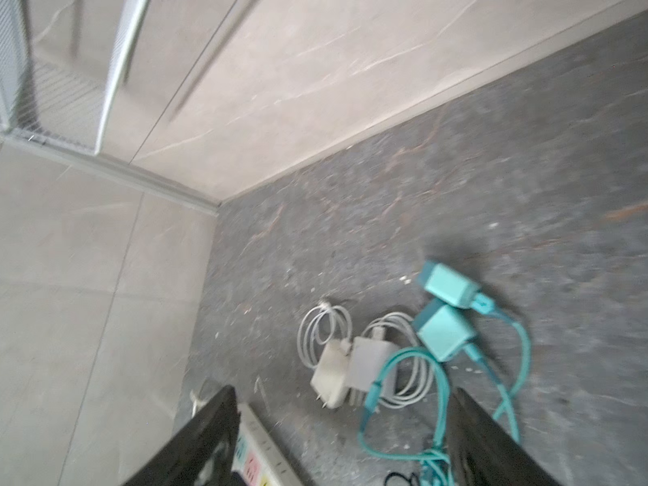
Would the plug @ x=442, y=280 need a longer hook than the white power strip to pull it in to the camera? No
Suppose the white power strip gets towed away from the plug. Which side of the white power strip is at the back, left or right? Right
If I'm looking into the lens and want the white power strip moved next to the plug, do I move it to my right or left? Left
If a waterline drawn on the image rose steadily from its bottom edge, which of the white power strip or the plug would it reach last? The plug
